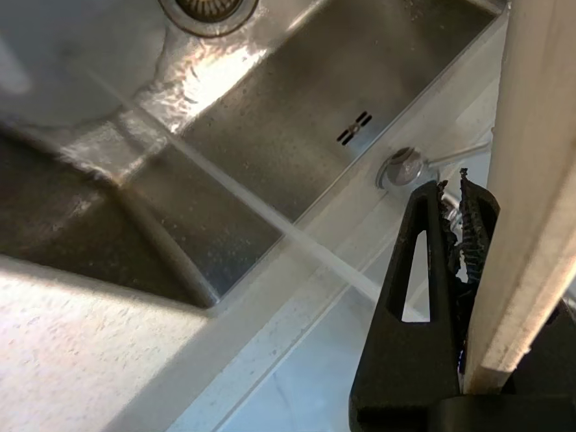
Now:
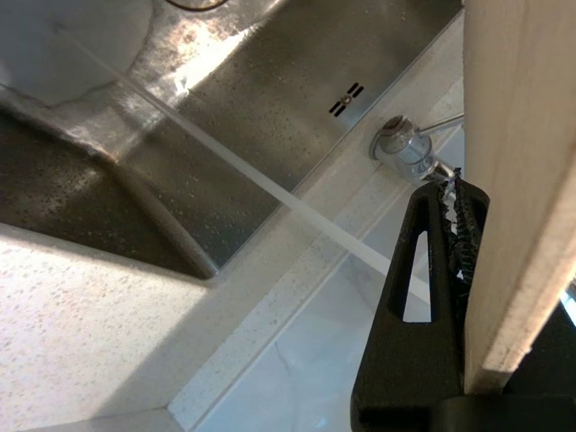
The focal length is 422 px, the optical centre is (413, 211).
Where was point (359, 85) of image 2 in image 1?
[367, 114]
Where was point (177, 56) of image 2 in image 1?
[186, 81]
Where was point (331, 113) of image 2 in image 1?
[339, 141]
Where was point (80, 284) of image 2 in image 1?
[79, 317]
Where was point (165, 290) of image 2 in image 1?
[165, 321]
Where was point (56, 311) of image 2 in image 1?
[51, 345]
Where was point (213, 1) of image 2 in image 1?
[225, 28]
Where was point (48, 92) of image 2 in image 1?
[56, 116]
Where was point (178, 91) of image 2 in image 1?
[186, 115]
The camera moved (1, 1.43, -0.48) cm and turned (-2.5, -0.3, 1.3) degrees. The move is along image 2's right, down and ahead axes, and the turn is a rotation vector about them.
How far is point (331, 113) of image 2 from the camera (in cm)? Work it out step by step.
In image 1: (339, 141)
Lens distortion: small
With the camera's turn undone = (339, 141) rotated by (2.5, 0.3, -1.3) degrees = (339, 124)
Disparity in y = 124 - 113 = 11 px
Pixels from centre = 124 - 211 = -87 px
Depth = (focal length · move down - pixels from centre · move ahead) / disparity = (422 · 1.43 - (-87) · (-0.48)) / 11 = (603.46 - 41.76) / 11 = 561.7 / 11 = 51.1 cm
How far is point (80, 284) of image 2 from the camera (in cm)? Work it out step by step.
In image 1: (79, 317)
Lens distortion: small
With the camera's turn undone = (79, 317) rotated by (2.5, 0.3, -1.3) degrees = (88, 305)
Disparity in y = 305 - 284 = 21 px
Pixels from centre = 305 - 211 = 94 px
Depth = (focal length · move down - pixels from centre · move ahead) / disparity = (422 · 1.43 - 94 · (-0.48)) / 21 = (603.46 - (-45.12)) / 21 = 648.58 / 21 = 30.9 cm
